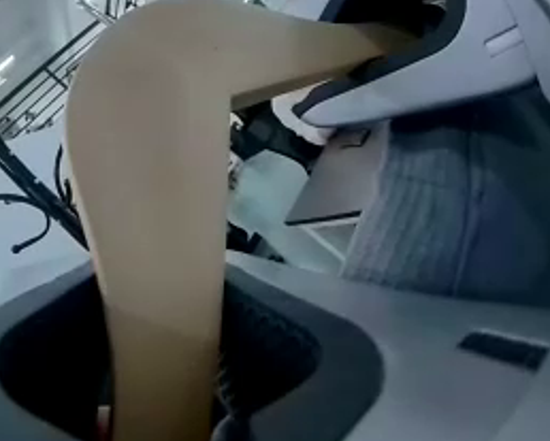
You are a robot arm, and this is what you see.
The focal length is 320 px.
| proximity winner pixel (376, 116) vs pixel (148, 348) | Pixel (148, 348). |
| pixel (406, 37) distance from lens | 0.143 m. |
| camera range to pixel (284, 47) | 0.110 m. |
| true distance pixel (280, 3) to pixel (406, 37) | 3.568 m. |
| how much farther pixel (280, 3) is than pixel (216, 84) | 2.890 m. |
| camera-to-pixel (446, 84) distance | 0.116 m. |
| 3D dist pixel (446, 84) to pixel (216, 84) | 0.086 m. |
